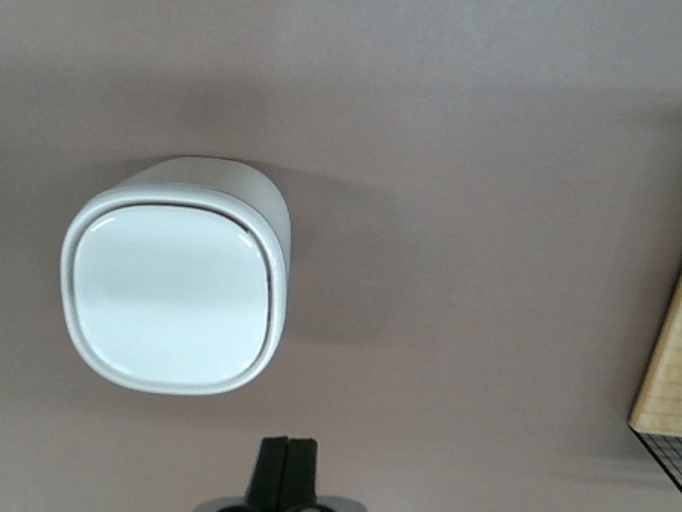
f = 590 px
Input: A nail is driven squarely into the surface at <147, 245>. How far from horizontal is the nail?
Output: approximately 88°
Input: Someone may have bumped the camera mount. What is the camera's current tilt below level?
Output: approximately 71°
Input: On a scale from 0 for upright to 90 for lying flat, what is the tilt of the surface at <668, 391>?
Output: approximately 86°
